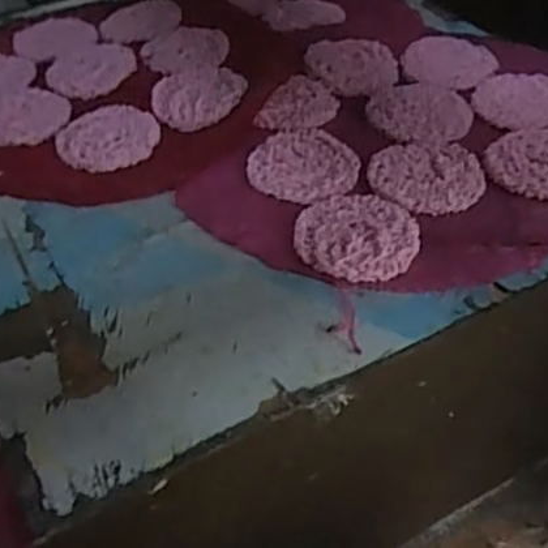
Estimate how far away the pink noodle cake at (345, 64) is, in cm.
64.7
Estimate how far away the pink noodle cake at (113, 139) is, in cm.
59.3
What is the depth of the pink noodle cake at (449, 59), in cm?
65.2
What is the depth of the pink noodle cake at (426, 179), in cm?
53.2
